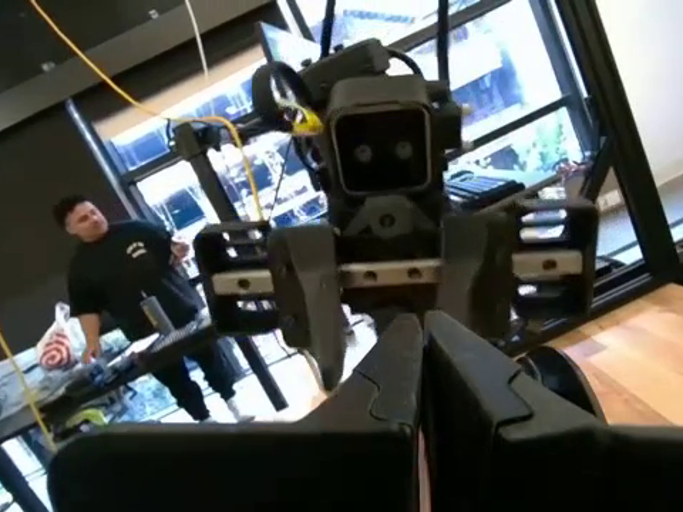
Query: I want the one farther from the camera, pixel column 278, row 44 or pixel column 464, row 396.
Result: pixel column 278, row 44
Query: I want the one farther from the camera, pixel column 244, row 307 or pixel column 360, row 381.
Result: pixel column 244, row 307
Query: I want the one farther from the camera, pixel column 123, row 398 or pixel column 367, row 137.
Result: pixel column 123, row 398
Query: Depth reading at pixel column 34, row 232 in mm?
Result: 3195 mm
